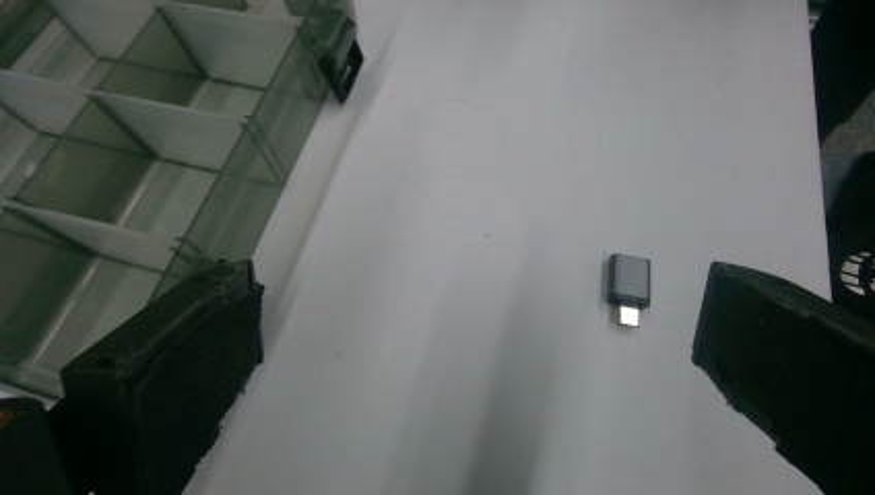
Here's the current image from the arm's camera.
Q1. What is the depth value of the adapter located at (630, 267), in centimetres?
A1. 16.8cm

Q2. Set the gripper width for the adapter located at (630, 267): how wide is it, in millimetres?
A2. 15mm

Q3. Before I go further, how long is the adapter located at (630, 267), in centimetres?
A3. 2.5cm

